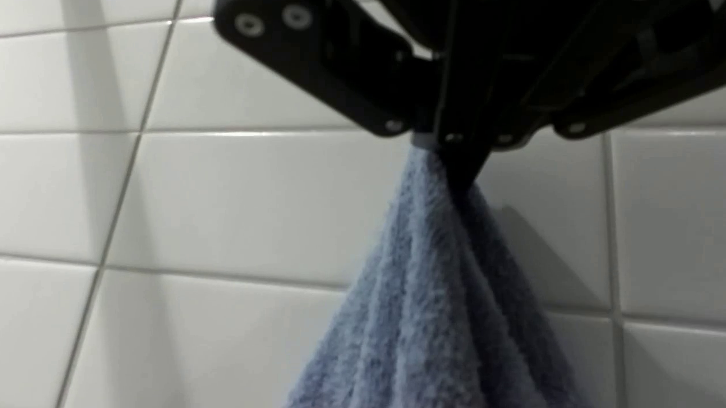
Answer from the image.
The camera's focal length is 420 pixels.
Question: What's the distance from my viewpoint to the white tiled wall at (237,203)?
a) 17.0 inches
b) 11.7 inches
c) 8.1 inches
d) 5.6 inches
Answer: c) 8.1 inches

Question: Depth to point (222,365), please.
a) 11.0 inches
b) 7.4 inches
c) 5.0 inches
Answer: b) 7.4 inches

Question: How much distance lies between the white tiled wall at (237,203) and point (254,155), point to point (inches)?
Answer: 1.0 inches

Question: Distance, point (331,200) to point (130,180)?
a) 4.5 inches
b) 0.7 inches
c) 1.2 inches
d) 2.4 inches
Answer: a) 4.5 inches

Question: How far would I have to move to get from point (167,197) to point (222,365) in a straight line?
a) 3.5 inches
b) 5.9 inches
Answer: a) 3.5 inches

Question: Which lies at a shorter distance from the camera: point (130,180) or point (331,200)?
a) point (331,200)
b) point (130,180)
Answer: a) point (331,200)

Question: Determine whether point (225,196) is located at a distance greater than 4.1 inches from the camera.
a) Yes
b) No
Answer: a) Yes

